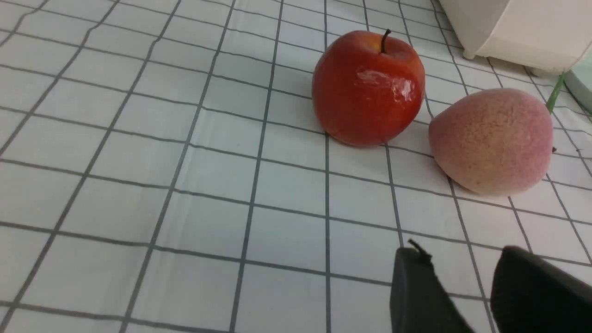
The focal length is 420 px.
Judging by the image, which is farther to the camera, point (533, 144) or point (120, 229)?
point (533, 144)

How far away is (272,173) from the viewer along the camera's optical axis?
26.2 centimetres

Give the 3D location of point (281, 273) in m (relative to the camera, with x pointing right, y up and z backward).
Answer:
(-0.009, -0.053, -0.215)

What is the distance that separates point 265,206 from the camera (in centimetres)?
24.3

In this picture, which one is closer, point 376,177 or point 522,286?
point 522,286

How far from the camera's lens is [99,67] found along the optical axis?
28.6 centimetres

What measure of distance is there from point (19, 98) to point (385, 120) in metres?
0.222

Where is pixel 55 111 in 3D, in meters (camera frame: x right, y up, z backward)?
(-0.145, 0.036, -0.250)

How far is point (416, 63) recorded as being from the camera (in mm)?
269

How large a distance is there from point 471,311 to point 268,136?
0.535 feet

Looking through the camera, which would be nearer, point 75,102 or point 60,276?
point 60,276

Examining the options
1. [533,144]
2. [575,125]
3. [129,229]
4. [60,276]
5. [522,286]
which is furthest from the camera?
[575,125]

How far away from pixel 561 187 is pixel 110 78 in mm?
350

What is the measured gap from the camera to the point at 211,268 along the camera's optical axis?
20.7cm

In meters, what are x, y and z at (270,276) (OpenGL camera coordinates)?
(-0.014, -0.053, -0.212)

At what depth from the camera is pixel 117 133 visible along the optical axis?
0.250m

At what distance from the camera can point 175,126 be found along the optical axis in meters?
0.267

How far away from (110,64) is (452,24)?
1.163ft

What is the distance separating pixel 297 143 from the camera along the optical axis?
11.35 inches

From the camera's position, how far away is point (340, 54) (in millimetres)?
261

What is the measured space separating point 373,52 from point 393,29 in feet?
0.727

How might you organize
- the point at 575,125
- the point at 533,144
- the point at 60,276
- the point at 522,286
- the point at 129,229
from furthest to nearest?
1. the point at 575,125
2. the point at 533,144
3. the point at 129,229
4. the point at 60,276
5. the point at 522,286

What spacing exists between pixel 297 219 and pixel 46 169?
0.137 meters
